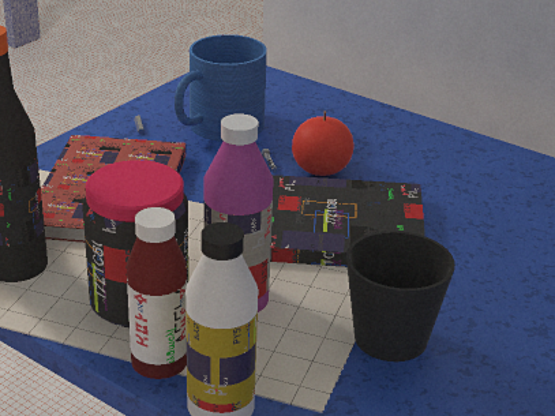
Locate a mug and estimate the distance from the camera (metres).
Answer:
(222, 83), 1.171 metres

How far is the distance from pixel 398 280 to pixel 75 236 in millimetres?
317

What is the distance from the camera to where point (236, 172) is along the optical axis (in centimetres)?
85.7

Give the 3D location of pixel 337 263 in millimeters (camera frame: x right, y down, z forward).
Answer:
(56, 52, 994)

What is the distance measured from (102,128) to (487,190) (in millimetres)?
439

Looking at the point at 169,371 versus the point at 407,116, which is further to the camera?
the point at 407,116

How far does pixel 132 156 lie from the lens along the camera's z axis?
3.720ft

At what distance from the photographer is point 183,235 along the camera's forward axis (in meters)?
0.88

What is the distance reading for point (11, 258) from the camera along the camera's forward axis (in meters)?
0.94

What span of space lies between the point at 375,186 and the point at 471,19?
0.32 metres

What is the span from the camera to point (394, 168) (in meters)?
1.17

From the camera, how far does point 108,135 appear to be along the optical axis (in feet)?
3.98

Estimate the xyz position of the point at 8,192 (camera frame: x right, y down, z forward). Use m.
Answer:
(-0.233, -0.013, 0.906)

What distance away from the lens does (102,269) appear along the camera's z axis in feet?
2.86

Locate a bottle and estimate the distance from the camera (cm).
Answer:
[221,330], 75.3 cm

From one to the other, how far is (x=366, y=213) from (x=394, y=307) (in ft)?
0.73

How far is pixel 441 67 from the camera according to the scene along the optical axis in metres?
1.35
